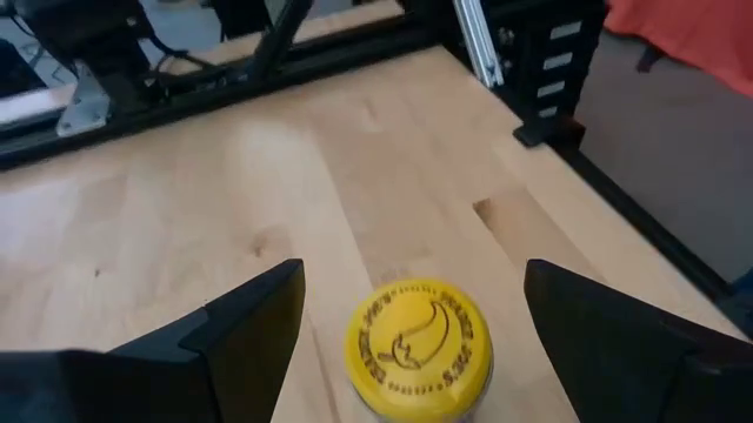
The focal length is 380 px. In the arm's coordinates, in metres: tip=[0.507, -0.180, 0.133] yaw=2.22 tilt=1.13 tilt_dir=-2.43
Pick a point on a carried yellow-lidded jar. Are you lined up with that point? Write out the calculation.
Carried yellow-lidded jar: at (419, 357)
Going straight down, the gripper lands at: (418, 317)
Gap right in the image: about -0.001 m
Gap up in the image: about -0.013 m
Image right, in the arm's axes = (cos(yaw), sin(yaw)) = (cos(2.22), sin(2.22)) = (-0.605, 0.797)
Image up, in the arm's axes = (-sin(yaw), cos(yaw)) = (-0.797, -0.605)
Move = gap right * image right + gap up * image up = -0.001 * (-0.605, 0.797) + (-0.013) * (-0.797, -0.605) = (0.011, 0.007) m
New position = tip + move = (0.507, -0.180) + (0.011, 0.007) = (0.518, -0.173) m
Distance to move = sqrt(0.011^2 + 0.007^2) = 0.013 m
Lined up (within 0.02 m)? 0.013 < 0.02, so yes
